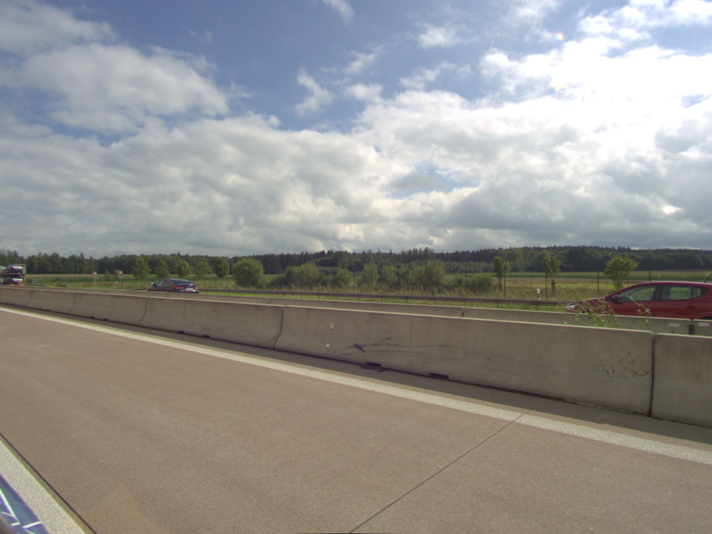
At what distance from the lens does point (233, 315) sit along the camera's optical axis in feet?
31.3

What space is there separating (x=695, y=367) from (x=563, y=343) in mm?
1221

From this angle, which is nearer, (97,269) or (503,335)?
(503,335)

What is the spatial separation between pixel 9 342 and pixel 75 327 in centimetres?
268

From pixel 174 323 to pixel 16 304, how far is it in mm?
15893

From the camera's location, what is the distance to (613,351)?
488 cm

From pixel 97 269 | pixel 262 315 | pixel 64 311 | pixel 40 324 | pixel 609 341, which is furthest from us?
pixel 97 269

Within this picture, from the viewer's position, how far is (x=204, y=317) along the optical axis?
1034 cm

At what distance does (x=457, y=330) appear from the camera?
6.09m

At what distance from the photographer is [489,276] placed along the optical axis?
7552 cm

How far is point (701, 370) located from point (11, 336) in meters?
13.4

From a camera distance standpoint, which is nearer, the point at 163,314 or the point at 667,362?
the point at 667,362

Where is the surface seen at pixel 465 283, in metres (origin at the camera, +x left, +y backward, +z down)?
(-18.22, -74.37, 2.61)

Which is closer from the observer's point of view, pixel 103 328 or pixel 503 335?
pixel 503 335

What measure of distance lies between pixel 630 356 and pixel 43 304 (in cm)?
2146

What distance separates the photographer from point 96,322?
14037mm

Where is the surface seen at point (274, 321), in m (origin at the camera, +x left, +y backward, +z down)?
(1.59, -8.66, 1.04)

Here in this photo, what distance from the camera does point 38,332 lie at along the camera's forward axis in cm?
1155

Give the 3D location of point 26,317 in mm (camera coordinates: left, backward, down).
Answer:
(11888, -15822, 1772)

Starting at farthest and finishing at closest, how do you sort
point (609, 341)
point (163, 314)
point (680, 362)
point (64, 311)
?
1. point (64, 311)
2. point (163, 314)
3. point (609, 341)
4. point (680, 362)

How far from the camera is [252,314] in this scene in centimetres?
909

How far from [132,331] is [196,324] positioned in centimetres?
242

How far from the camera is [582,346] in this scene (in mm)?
5069
